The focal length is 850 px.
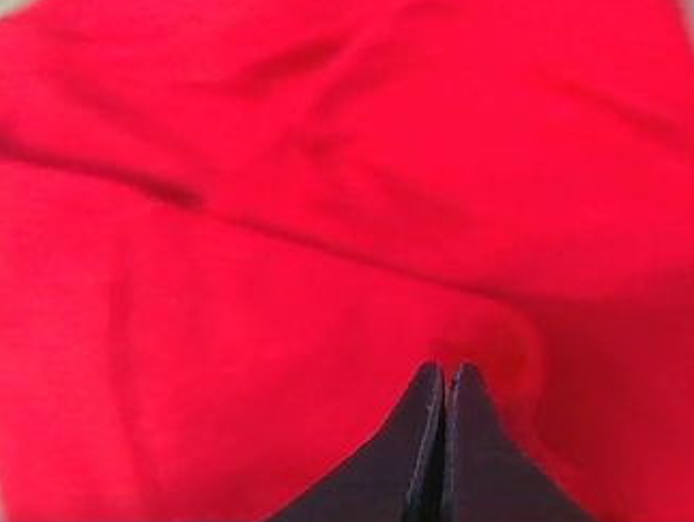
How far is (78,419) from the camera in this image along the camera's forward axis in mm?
271

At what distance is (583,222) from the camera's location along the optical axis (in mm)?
212

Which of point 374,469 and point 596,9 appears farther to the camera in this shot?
point 596,9

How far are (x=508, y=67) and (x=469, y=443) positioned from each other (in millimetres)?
132

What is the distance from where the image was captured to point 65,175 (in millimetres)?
268

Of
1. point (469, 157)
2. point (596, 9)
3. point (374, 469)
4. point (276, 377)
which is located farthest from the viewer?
point (276, 377)

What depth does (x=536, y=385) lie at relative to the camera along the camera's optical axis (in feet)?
0.716

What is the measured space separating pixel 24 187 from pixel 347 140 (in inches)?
4.06

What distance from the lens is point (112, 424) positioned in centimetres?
26.6

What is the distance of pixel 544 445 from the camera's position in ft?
0.724

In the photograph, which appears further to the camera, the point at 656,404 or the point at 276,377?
the point at 276,377

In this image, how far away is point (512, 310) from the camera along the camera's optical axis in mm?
220

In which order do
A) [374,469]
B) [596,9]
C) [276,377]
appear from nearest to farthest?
[374,469] < [596,9] < [276,377]

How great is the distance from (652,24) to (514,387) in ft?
0.325

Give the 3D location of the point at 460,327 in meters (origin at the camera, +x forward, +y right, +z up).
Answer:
(0.225, 0.031, -0.018)

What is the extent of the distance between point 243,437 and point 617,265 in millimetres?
119

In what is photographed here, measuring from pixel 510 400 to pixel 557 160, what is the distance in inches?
2.56

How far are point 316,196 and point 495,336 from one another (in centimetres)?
6.3

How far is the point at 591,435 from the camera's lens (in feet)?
0.706

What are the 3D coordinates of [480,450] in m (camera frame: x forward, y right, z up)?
(0.102, 0.016, -0.023)

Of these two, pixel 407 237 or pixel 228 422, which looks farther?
pixel 228 422

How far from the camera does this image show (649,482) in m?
0.210

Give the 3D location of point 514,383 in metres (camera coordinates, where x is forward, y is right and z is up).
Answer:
(0.221, 0.045, -0.033)
